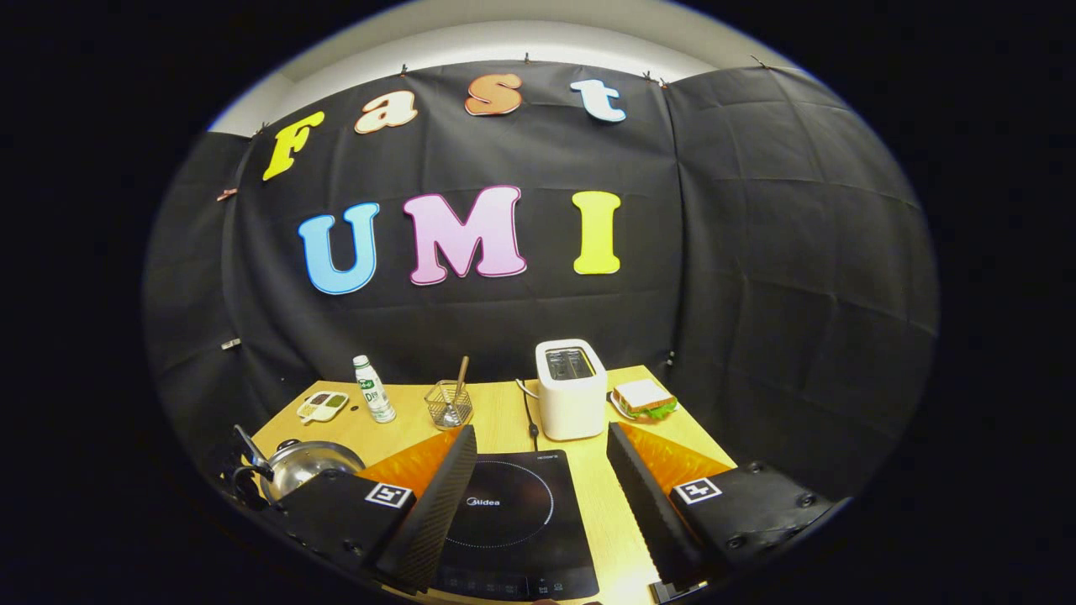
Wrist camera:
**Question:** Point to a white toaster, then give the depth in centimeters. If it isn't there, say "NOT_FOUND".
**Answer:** 572,391, 46 cm

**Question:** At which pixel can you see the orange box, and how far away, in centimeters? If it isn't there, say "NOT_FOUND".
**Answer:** NOT_FOUND

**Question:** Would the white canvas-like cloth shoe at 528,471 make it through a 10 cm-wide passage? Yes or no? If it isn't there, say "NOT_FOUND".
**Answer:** NOT_FOUND

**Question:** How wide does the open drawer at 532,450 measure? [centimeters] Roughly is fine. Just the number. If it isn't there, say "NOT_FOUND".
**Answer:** NOT_FOUND

